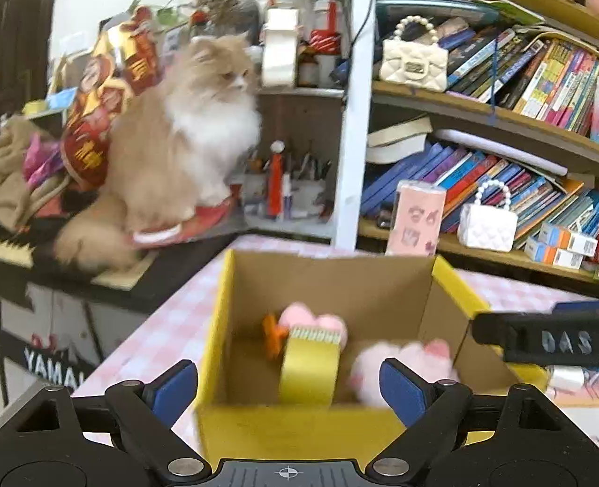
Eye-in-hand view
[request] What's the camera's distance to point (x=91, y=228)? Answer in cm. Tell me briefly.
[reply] Measured from the camera, point (x=91, y=228) is 46.8 cm away.
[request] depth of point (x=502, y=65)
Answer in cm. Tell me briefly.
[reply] From where the picture was taken, point (x=502, y=65) is about 56.2 cm away.
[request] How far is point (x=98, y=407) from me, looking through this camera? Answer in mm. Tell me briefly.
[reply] In camera coordinates, point (x=98, y=407) has a depth of 75 mm.
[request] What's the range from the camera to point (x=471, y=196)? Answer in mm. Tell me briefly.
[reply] Relative to the camera, point (x=471, y=196) sits at a depth of 667 mm.
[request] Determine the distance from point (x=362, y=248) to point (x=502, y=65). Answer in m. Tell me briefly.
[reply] The actual distance between point (x=362, y=248) and point (x=502, y=65) is close to 0.501 m.
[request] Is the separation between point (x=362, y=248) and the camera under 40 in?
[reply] Yes
